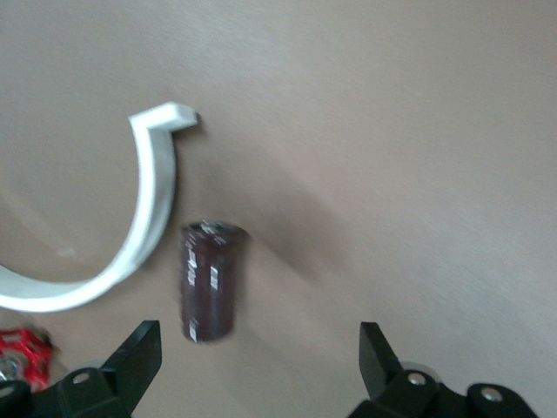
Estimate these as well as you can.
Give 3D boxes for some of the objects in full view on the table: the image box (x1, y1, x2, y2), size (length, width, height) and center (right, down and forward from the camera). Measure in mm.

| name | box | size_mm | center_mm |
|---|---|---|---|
| dark brown cylinder | [180, 221, 244, 342] | [58, 27, 34] | [-35, 37, 185] |

